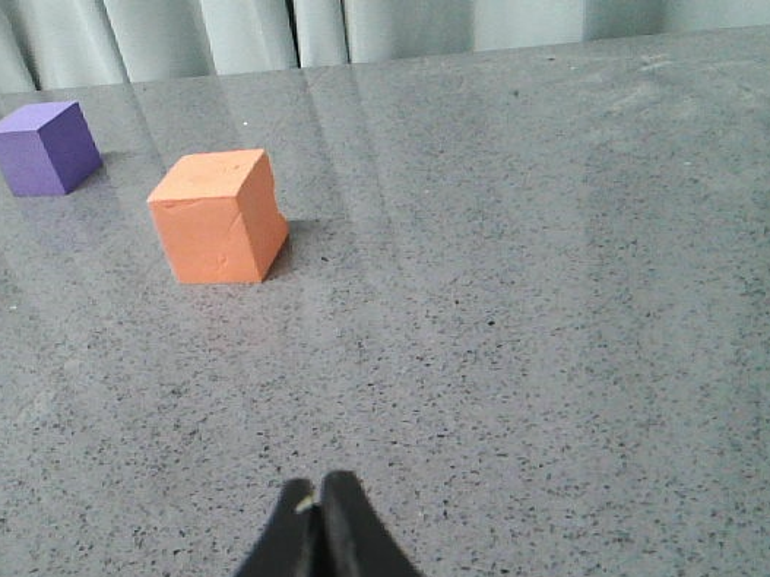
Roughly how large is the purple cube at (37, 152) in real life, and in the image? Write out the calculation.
Real size ≈ 8.3 cm
Endpoints: (3, 171), (87, 127)
Apparent size = √((87 - 3)² + (171 - 127)²) = 95 px
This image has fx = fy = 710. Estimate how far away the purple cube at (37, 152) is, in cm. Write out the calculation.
Distance = focal length × real size / apparent size = 710 × 8.3 / 95 = 62.0 cm
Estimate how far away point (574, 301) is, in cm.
36.0
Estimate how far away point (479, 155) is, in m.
0.512
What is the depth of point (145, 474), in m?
0.333
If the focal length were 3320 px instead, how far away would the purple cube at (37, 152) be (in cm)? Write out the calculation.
Distance = focal length × real size / apparent size = 3320 × 8.3 / 95 = 290.1 cm
